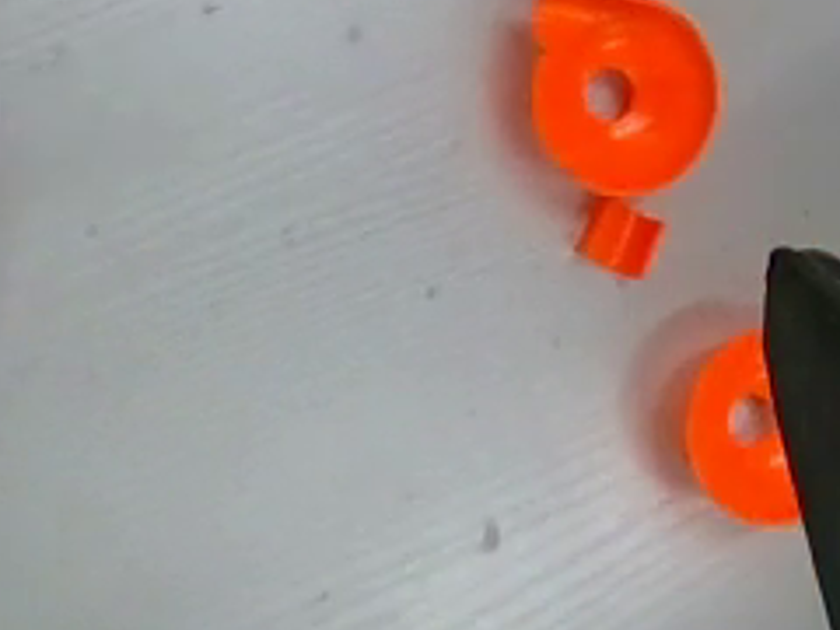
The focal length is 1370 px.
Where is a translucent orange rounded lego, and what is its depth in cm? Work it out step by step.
Position in the image: (736, 463)
Opposite edges: (716, 355), (752, 522)
Size in the image = √((752 − 716)² + (522 − 355)²) = 171 px
True size ≈ 4.1 cm
Depth = focal length × true size / size in the image = 1370 × 4.1 / 171 = 32.8 cm
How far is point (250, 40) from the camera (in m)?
0.318
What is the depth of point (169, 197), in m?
0.310
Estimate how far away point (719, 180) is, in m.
0.349
